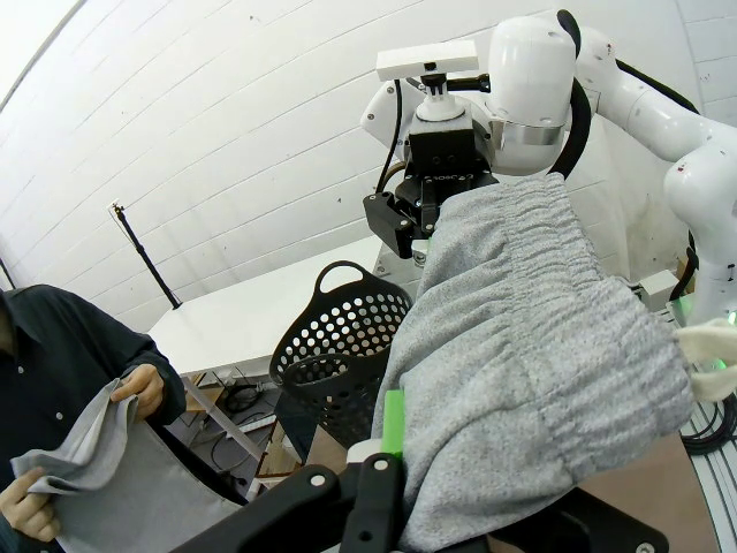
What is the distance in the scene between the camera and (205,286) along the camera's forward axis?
2126 millimetres

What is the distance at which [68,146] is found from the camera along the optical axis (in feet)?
5.914

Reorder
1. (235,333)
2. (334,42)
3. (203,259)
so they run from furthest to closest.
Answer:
1. (203,259)
2. (334,42)
3. (235,333)

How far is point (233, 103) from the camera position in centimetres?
164.9

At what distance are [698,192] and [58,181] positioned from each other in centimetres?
276.0

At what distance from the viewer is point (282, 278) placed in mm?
1487

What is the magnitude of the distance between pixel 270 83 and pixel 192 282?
3.717 feet

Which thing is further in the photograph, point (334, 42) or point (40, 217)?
point (40, 217)

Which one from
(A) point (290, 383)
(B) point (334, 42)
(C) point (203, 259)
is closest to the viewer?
(A) point (290, 383)

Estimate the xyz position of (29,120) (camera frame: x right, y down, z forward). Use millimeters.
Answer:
(-1997, -954, 1739)

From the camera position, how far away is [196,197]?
6.167ft

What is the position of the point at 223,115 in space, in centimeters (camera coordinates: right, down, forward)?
(-63.6, -73.7, 167.8)

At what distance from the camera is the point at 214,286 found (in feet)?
6.947

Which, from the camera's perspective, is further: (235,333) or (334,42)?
(334,42)

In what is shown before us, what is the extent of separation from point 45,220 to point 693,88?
360.6cm

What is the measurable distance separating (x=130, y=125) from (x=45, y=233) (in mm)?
1122

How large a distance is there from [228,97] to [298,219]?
0.643 metres

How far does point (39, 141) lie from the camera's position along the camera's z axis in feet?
5.905

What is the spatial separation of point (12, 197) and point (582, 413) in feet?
10.465

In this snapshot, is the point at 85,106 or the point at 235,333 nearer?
the point at 235,333

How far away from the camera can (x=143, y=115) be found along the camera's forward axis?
1.695 metres

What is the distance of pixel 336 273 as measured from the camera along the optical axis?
1.306m

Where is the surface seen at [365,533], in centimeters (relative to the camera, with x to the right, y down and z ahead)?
(0.0, 5.4, 7.8)
